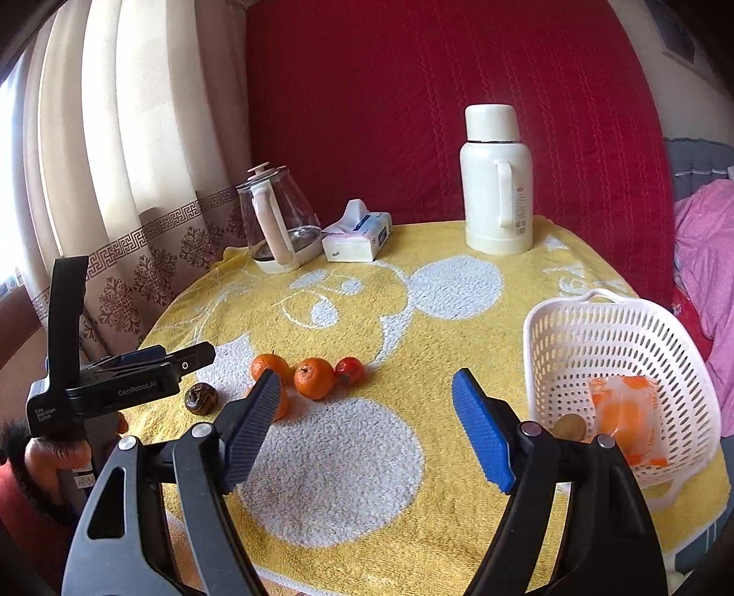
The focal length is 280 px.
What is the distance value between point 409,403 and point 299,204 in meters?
0.423

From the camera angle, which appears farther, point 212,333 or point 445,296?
point 212,333

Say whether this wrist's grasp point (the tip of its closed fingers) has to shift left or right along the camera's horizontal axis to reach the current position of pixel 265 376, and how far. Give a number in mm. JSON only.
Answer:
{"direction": "left", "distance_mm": 42}

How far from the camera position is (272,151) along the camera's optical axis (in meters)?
1.017

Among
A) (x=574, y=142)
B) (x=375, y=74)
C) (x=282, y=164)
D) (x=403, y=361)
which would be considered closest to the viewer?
(x=403, y=361)

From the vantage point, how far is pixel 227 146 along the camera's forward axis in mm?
883

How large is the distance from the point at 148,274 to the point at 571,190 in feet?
4.269

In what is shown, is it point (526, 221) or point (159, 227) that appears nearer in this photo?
point (526, 221)

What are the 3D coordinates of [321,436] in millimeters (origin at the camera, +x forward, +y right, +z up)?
(218, -36, -115)

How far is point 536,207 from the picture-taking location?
77.0 cm

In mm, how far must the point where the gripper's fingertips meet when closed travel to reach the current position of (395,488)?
105

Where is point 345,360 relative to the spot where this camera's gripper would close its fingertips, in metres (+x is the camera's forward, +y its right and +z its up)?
(0.132, -0.018, -0.019)

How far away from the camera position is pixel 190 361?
17.4 cm

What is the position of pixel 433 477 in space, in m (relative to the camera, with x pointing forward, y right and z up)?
(0.169, 0.050, -0.126)

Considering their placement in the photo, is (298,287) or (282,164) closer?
(298,287)

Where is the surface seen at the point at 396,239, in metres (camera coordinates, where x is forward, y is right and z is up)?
(0.533, 0.063, 0.119)

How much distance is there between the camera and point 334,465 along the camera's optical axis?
19.2 centimetres

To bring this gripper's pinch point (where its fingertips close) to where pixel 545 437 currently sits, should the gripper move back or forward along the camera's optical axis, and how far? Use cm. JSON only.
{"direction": "back", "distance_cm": 6.3}

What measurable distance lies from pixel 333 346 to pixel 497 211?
30.8 centimetres

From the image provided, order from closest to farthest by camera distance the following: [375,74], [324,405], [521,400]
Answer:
1. [521,400]
2. [324,405]
3. [375,74]

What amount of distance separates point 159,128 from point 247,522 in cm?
97.0

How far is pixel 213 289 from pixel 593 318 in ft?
1.976

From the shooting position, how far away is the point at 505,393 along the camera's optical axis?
212mm

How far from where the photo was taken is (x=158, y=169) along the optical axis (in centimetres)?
61.6

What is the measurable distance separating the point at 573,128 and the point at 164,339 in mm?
1267

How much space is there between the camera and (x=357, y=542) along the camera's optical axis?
0.437 ft

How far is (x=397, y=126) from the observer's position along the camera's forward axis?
0.837m
